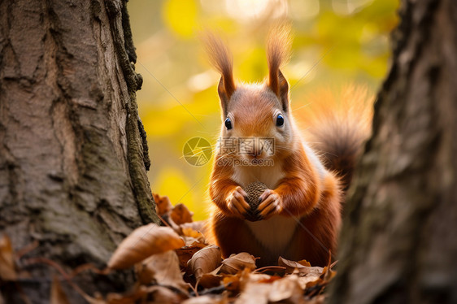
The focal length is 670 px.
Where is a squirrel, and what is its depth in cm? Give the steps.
Position in the image: (288, 169)
Opposite edges: (270, 31), (296, 260)
Size in pixels = √((296 − 270)² + (260 − 31)²) = 230 px
Physical size ≈ 20.6 cm
Distance = focal length × physical size ÷ size in pixels = 670 × 20.6 ÷ 230 = 60.0 cm
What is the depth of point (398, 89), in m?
0.385
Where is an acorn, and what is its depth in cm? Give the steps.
Position in the image: (254, 199)
Opposite edges: (252, 221), (256, 181)
Size in pixels = √((256 − 252)² + (221 − 181)²) = 40 px
Physical size ≈ 3.4 cm
Distance = focal length × physical size ÷ size in pixels = 670 × 3.4 ÷ 40 = 57.0 cm
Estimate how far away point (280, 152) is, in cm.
59.2
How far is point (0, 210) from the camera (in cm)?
41.9
